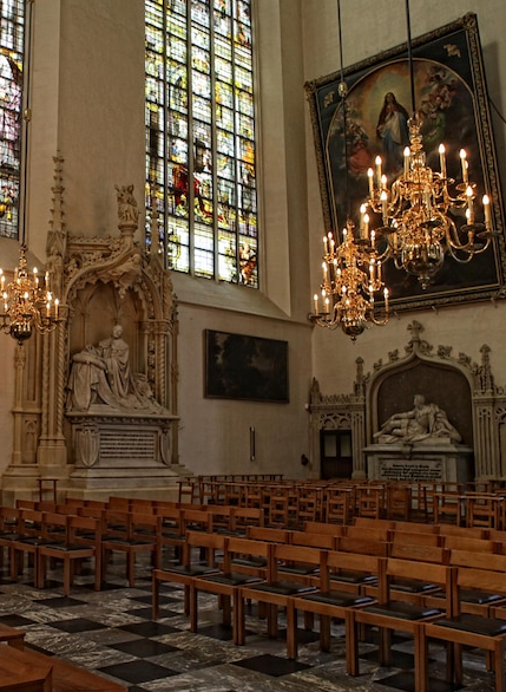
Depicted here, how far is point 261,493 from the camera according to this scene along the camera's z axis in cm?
1116

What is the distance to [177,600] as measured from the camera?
24.6 ft

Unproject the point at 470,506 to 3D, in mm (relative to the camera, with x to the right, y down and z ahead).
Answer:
(2607, 1919, 9446)

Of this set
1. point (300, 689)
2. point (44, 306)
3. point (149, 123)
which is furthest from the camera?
point (149, 123)

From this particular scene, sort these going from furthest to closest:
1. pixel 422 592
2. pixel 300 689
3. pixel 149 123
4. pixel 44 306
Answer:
pixel 149 123, pixel 44 306, pixel 422 592, pixel 300 689

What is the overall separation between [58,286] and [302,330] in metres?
7.44

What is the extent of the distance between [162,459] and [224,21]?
11836mm

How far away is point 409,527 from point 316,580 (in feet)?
5.50

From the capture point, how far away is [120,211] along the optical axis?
50.1ft

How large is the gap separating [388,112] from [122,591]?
45.3ft

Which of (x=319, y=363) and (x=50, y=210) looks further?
(x=319, y=363)

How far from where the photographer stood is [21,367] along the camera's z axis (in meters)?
14.2

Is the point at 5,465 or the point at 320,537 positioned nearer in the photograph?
the point at 320,537

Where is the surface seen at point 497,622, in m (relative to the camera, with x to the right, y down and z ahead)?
(1.46, 1.65, 4.70)

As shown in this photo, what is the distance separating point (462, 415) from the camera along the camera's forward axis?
57.4ft

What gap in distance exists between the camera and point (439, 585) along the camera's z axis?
17.5ft

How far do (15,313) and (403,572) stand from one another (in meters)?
7.47

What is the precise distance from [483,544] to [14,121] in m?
13.4

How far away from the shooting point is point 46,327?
1199 centimetres

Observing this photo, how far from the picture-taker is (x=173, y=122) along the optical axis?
18.8 metres

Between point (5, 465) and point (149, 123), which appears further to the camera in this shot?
point (149, 123)

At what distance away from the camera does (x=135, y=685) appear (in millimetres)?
4746

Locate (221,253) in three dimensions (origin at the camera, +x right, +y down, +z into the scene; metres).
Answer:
(-0.78, -2.28, 19.36)
